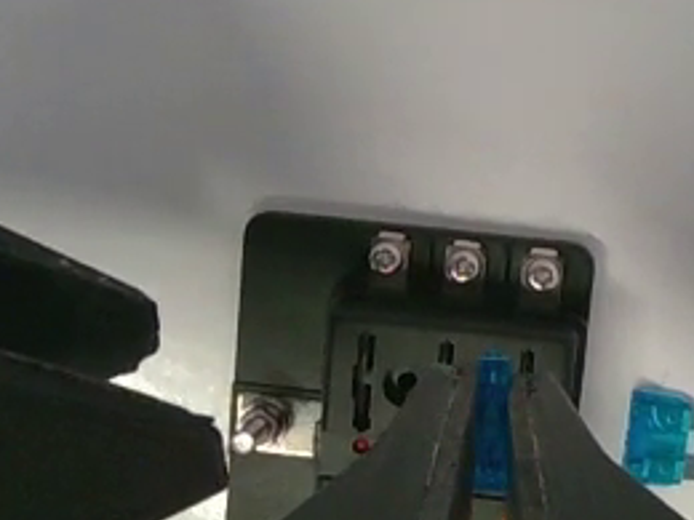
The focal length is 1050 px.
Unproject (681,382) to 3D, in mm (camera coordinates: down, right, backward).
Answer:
(24, 65, -198)

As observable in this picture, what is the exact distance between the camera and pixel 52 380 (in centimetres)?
13.6

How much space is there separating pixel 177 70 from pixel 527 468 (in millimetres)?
131

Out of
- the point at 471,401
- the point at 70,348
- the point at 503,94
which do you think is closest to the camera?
the point at 471,401

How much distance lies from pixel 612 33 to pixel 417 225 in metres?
0.052

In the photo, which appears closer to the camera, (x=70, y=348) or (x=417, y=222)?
(x=70, y=348)

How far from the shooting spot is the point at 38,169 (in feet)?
0.730

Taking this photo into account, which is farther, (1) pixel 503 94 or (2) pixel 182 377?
(2) pixel 182 377

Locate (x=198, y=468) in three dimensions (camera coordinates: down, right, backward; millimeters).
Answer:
(29, -20, -149)

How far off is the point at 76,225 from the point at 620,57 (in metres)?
0.114

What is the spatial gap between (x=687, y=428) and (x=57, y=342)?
0.378ft

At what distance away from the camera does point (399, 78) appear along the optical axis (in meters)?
0.203

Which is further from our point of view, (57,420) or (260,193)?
(260,193)

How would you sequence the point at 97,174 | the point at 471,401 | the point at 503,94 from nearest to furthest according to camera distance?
1. the point at 471,401
2. the point at 503,94
3. the point at 97,174

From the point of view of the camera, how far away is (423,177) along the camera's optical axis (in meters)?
0.204

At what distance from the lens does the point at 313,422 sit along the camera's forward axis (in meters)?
0.210

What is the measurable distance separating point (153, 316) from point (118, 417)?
0.147ft

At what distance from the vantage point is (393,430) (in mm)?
115

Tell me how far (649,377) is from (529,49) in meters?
0.068

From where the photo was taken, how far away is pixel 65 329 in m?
0.175

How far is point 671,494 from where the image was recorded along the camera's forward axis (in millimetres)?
202

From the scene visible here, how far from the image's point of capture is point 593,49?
0.193 metres

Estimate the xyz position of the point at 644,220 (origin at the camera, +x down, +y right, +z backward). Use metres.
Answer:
(-0.008, 0.057, -0.195)
